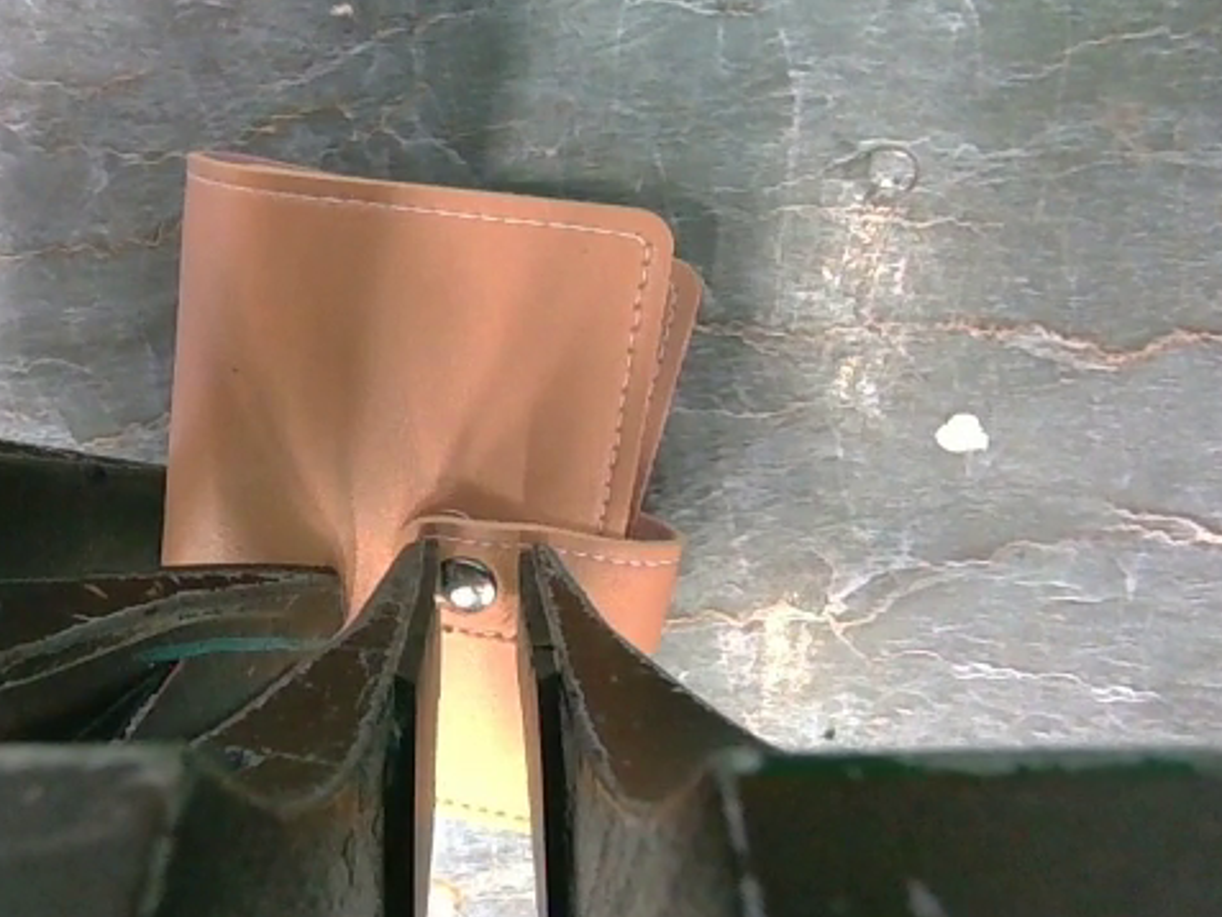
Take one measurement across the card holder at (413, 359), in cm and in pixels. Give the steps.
Actual span: about 7.3 cm
Opposite edges: (171, 475), (638, 512)
Span in the image = sqrt((638 - 171)^2 + (512 - 475)^2) = 468 px
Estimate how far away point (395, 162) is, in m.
0.155
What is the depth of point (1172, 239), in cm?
13.8
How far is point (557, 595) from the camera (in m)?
0.122
